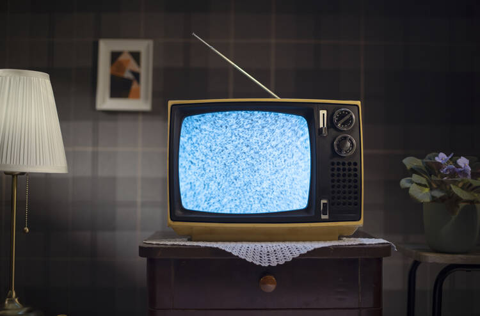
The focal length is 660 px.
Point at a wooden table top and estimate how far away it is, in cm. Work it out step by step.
Position in the image: (223, 254)
Edges: (138, 250), (390, 250)
Size in the image = 390 - 138 = 252 px
Actual size ≈ 51.1 cm
Distance = focal length * actual size / size in the image = 660 * 51.1 / 252 = 133.8 cm
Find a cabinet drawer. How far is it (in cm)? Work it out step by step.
Position in the image: (249, 293)
Edges: (173, 284), (357, 284)
Size in the image = 357 - 173 = 184 px
Actual size ≈ 37.9 cm
Distance = focal length * actual size / size in the image = 660 * 37.9 / 184 = 135.9 cm
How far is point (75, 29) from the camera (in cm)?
187.2
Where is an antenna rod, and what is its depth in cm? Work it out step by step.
Position in the image: (237, 67)
Edges: (191, 33), (280, 98)
Size in the image = sqrt((280 - 191)^2 + (98 - 33)^2) = 110 px
Actual size ≈ 26.2 cm
Distance = focal length * actual size / size in the image = 660 * 26.2 / 110 = 157.2 cm
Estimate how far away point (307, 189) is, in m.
1.41
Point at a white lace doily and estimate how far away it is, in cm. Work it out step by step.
Position in the image: (268, 247)
Edges: (143, 242), (393, 247)
Size in the image = sqrt((393 - 143)^2 + (247 - 242)^2) = 250 px
Actual size ≈ 50.3 cm
Distance = focal length * actual size / size in the image = 660 * 50.3 / 250 = 132.8 cm
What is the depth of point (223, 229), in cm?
139.6
